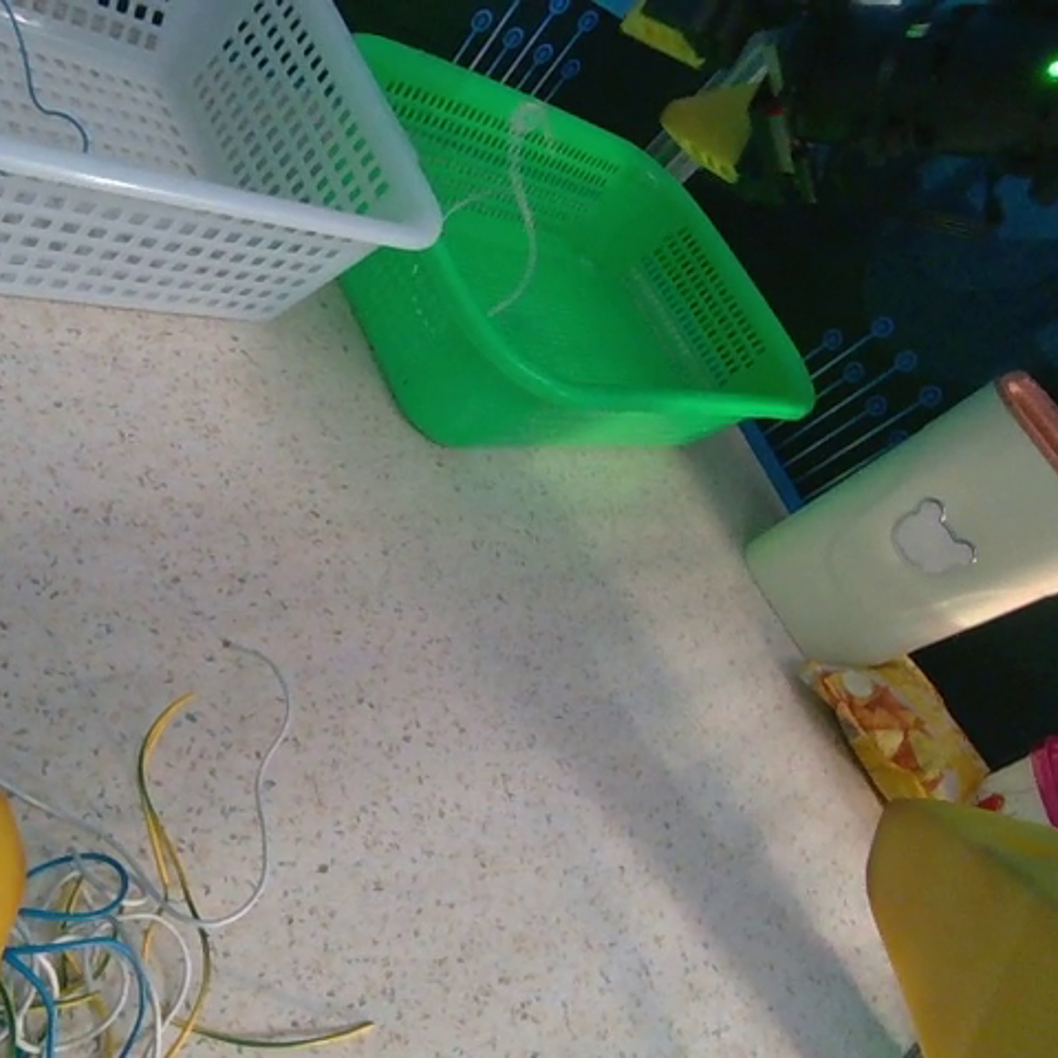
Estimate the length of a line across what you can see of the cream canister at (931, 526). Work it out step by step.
Real size ≈ 11.9 cm
Opposite edges: (885, 457), (991, 617)
Size in the image = √((991 − 885)² + (617 − 457)²) = 192 px
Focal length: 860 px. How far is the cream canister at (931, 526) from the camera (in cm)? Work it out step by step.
Distance from the camera = focal length × real size / size in the image = 860 × 11.9 / 192 = 53.3 cm
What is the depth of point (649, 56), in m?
0.760
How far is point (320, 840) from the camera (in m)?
0.322
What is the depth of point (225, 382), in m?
0.418
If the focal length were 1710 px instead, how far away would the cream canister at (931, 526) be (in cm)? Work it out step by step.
Distance from the camera = focal length × real size / size in the image = 1710 × 11.9 / 192 = 106.0 cm
